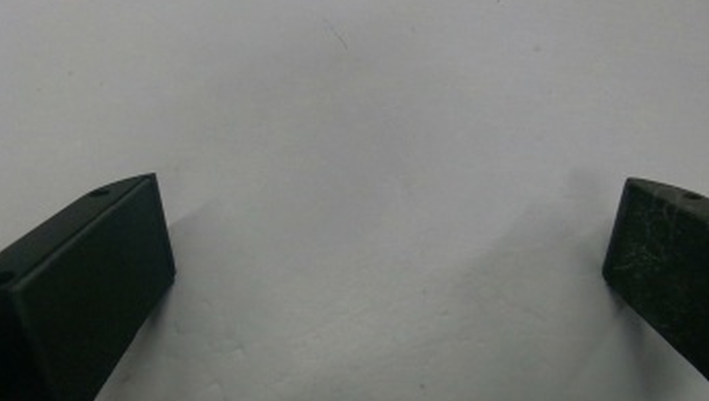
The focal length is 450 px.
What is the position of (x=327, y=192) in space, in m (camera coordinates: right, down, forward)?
(-0.008, -0.002, 0.134)

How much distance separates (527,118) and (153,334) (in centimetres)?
13.0

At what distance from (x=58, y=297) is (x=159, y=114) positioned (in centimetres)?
8.9

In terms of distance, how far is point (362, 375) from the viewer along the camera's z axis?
0.12 meters

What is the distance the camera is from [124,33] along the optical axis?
0.15 meters

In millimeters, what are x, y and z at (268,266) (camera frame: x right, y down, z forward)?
(-24, 19, 127)

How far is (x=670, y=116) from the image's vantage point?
0.482 ft

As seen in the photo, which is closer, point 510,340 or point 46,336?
point 46,336

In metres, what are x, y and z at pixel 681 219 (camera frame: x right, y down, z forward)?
(0.058, 0.003, 0.078)

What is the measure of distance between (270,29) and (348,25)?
27mm

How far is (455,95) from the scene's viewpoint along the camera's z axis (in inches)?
5.80

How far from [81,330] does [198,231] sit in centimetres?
6.1

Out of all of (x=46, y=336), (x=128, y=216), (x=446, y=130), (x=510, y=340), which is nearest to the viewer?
(x=46, y=336)

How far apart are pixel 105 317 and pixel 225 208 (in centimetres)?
5.9

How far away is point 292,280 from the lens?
0.411ft

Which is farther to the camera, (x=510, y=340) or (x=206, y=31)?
(x=206, y=31)

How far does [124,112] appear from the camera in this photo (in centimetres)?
14.2

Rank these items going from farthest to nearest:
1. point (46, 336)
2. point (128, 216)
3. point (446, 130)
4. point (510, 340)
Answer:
point (446, 130) > point (510, 340) > point (128, 216) > point (46, 336)

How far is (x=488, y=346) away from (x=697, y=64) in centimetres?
12.6

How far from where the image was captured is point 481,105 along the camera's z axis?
14.6 centimetres

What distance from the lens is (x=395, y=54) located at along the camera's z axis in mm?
152

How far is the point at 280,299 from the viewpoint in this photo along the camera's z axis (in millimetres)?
124

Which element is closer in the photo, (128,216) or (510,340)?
(128,216)
